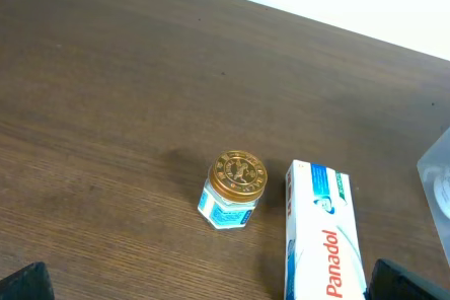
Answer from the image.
How far forward until the jaws are level with the white Panadol box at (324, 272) (cm)? Tell me briefly. Answer: Approx. 9.2 cm.
What's the remaining forward stroke to the round gold-coloured disc (cm)? Tell me briefly. Answer: The round gold-coloured disc: 12.8 cm.
Should the hand be moved left or right to match up with the round gold-coloured disc? Tell me briefly. Answer: Right, no doubt.
How far must I translate sideways so my jaws align with the white Panadol box (cm)? Tell me briefly. Answer: For the white Panadol box: 7.3 cm right.
